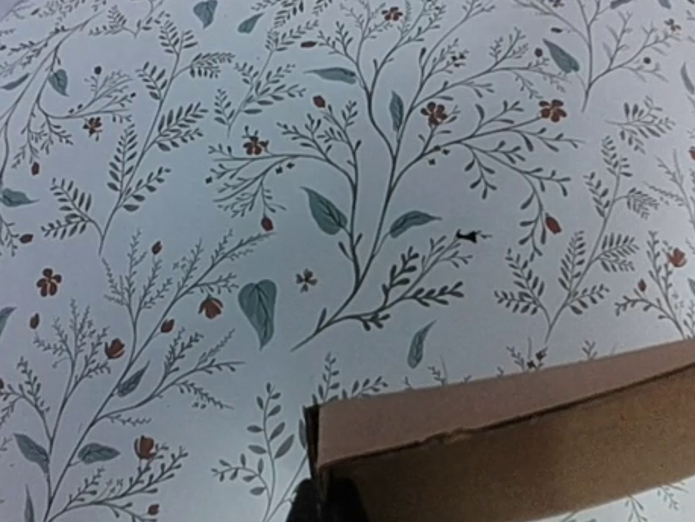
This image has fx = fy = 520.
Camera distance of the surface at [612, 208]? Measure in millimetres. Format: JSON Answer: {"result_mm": 267}
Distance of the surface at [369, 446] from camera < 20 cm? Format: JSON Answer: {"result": true}
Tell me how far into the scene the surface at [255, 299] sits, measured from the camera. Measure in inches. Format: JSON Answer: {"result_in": 10}
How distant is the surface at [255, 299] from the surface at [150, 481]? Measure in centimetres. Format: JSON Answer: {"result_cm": 10}
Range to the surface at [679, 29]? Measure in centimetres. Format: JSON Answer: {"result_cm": 32}
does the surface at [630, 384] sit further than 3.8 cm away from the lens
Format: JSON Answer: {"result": true}
